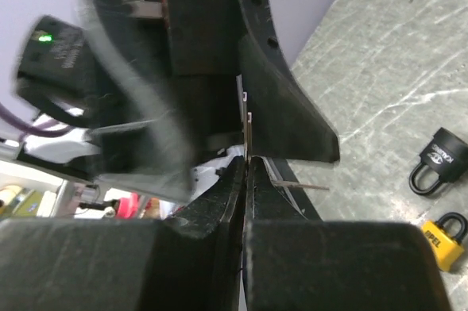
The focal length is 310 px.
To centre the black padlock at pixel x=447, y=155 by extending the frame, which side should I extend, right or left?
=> Right
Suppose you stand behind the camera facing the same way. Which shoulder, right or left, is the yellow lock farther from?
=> Left
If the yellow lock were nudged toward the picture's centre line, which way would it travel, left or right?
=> Left
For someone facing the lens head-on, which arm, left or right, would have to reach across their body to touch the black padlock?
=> Right
